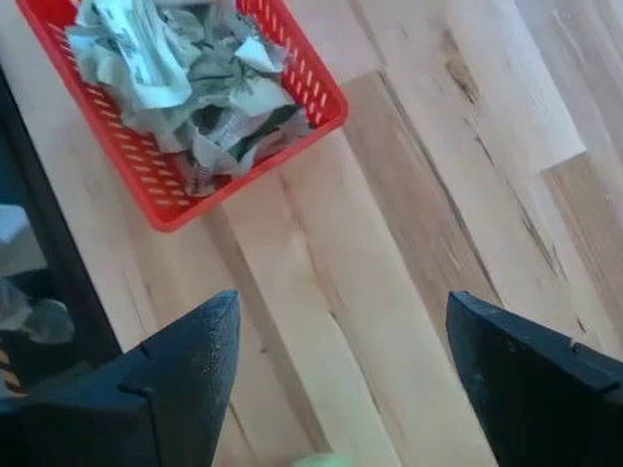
**Please verify whether the lens is less than 10 cm from the spot at pixel (166, 139).**
nope

**Looking at this photo, what's the depth of the spot at pixel (441, 309)? Round it. Tell me briefly.**
26 cm.

**From where this photo was taken, how far away is the spot at pixel (579, 38)? Round it. Tell me briefly.**
The camera is 26 cm from the spot at pixel (579, 38).

**In this photo, does the spot at pixel (544, 265) lie less than 16 cm from the point the shot was taken from?**
nope

